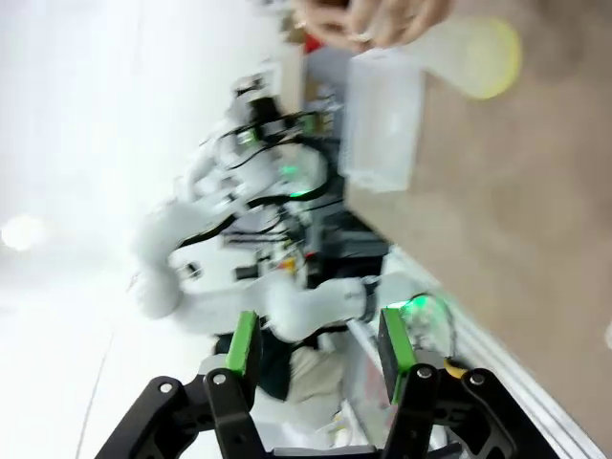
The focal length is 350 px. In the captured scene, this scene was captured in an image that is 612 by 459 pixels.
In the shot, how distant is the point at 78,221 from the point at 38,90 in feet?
6.082

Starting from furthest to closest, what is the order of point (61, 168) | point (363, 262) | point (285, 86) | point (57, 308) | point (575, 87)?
point (61, 168)
point (57, 308)
point (363, 262)
point (285, 86)
point (575, 87)

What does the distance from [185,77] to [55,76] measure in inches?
69.03

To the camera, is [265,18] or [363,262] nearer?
[363,262]

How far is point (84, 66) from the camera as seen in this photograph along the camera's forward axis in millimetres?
3292

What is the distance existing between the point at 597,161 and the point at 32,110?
504.5cm

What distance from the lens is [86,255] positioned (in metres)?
4.085

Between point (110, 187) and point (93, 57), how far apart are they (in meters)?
1.708

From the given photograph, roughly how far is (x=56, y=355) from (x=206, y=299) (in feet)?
9.689

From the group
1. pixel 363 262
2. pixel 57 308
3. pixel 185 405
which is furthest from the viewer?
pixel 57 308

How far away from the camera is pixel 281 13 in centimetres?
392.9

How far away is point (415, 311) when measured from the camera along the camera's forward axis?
0.880 m

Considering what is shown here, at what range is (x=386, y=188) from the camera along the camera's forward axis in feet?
2.204

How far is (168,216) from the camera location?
74.4 centimetres

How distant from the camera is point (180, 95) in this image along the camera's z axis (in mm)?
3853

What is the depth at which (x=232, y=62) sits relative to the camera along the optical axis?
394.8 cm

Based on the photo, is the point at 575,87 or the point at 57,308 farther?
the point at 57,308

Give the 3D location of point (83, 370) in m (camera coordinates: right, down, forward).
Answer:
(-2.061, 1.256, 2.527)

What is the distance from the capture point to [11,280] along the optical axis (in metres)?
3.211

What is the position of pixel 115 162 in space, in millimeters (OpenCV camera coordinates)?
(-2437, -903, 3838)

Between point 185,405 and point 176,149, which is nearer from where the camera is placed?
point 185,405

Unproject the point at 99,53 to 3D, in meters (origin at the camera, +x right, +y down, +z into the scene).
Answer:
(-2.572, -2.228, 3.306)

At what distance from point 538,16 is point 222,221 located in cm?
74.8
